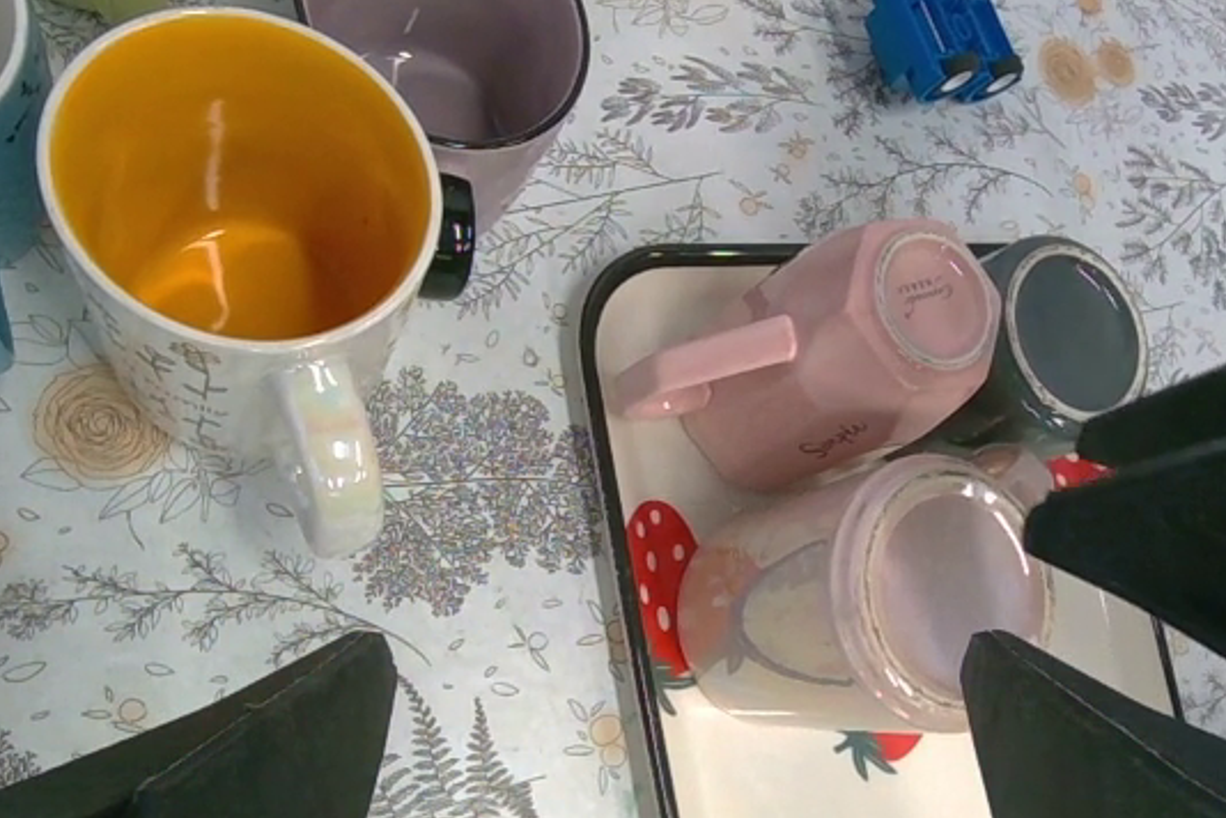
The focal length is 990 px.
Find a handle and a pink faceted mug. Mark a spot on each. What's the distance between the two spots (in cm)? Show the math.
Handle: pixel (662, 389), depth ≈ 33.6 cm
Pink faceted mug: pixel (839, 357), depth ≈ 31.4 cm
Difference in the image plane ≈ 5.7 cm
Depth difference = 33.6 − 31.4 = 2.2 cm
Straight-line distance = √(difference in the image plane² + depth difference²) = √(5.7² + 2.2²) = 6.1 cm
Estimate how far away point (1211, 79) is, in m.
0.585
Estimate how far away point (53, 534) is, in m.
0.305
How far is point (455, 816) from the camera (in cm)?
34.0
